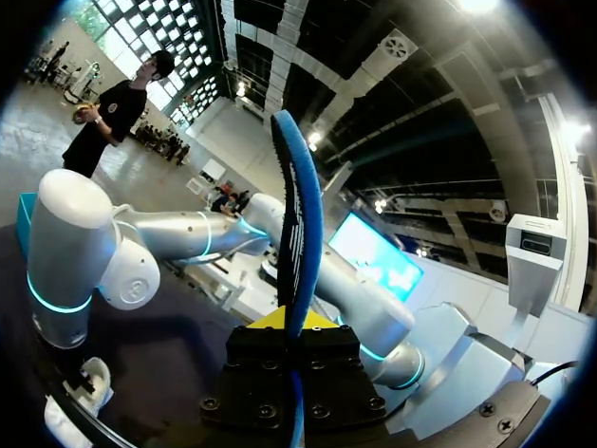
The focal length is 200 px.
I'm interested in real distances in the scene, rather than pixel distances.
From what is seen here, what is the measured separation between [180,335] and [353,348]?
73.0 cm

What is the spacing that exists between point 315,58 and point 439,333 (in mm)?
5836

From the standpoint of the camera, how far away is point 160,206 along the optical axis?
11.454ft

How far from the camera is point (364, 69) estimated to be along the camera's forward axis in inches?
137.28

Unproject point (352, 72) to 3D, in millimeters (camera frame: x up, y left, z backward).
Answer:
(3743, -1343, -3791)

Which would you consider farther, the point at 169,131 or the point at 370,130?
the point at 169,131

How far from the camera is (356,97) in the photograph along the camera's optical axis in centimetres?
445.0

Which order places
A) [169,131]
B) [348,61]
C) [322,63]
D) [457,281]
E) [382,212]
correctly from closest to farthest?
[457,281]
[348,61]
[322,63]
[169,131]
[382,212]

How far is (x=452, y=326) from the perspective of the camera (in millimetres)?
334

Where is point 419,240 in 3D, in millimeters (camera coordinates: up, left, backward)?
(-686, -5269, -7562)

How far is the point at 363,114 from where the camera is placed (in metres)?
5.17

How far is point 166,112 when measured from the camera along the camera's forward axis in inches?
253.15

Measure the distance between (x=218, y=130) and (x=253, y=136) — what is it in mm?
1669

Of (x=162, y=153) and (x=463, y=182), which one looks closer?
(x=463, y=182)

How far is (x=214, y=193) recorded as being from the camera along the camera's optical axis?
21.793ft

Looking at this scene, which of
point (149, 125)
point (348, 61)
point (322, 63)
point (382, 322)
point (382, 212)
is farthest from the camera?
point (382, 212)

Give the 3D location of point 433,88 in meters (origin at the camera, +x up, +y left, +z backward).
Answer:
(3.002, -2.970, -2.906)

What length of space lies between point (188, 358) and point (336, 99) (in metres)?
6.25

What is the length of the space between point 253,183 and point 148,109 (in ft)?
18.54

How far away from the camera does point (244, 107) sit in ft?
25.89

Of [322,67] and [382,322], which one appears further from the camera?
[322,67]

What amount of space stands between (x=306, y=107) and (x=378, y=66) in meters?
3.57

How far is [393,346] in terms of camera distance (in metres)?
0.26
